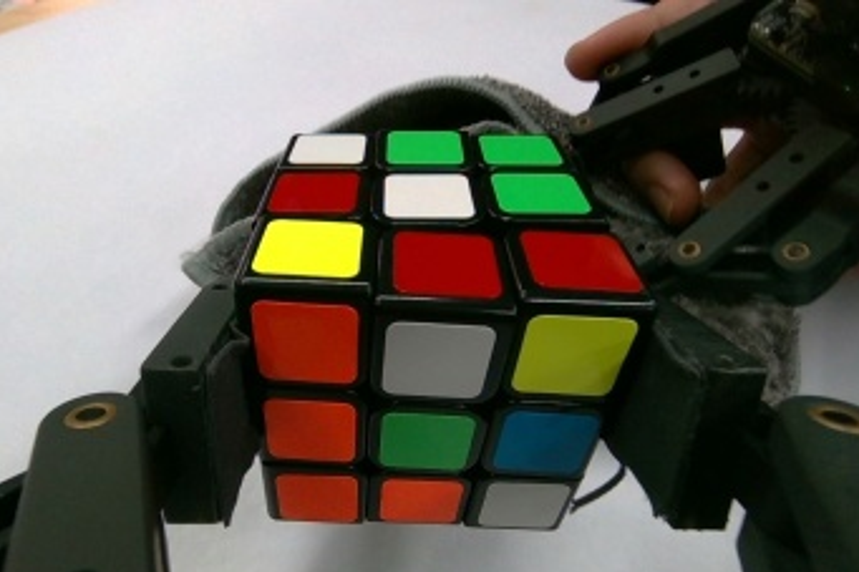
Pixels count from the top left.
How wide is the scrambled colour cube from the gripper's point of view? Reply in plain English.

The scrambled colour cube measures 55 millimetres across.

If I'm looking through this camera, how far away is the scrambled colour cube? Reply in plain English.

Along the camera's viewing axis, the scrambled colour cube is 78 millimetres out.

